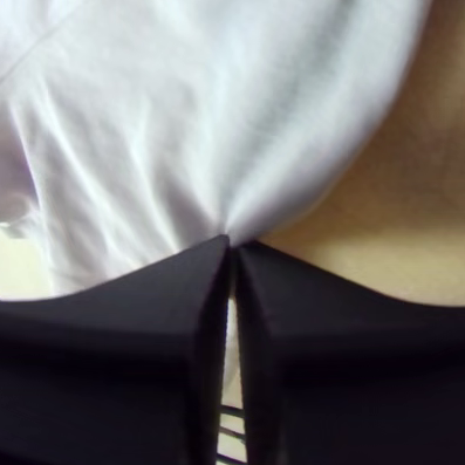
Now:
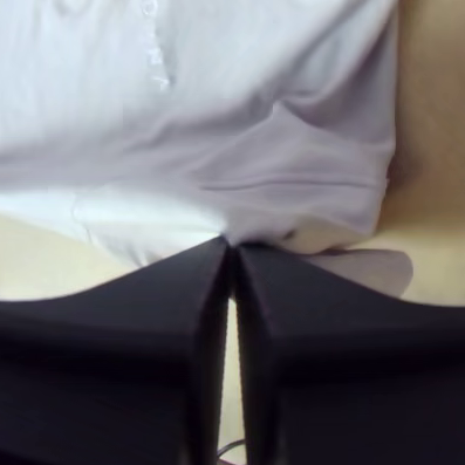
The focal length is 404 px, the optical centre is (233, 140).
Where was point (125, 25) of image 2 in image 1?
out of view
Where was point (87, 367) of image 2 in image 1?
on the gripper
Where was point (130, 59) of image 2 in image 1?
out of view
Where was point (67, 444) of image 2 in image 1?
on the gripper
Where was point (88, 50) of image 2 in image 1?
out of view
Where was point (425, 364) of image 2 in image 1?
on the gripper
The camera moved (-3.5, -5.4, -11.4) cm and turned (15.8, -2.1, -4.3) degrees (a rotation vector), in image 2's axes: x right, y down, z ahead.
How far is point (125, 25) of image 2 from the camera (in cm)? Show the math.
Same point in image 1: out of view, so can't triangulate
Estimated depth ≈ 22.9 cm
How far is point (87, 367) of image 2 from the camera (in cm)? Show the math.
Same point in image 1: it moves with the camera, so can't triangulate
Estimated depth ≈ 3.7 cm
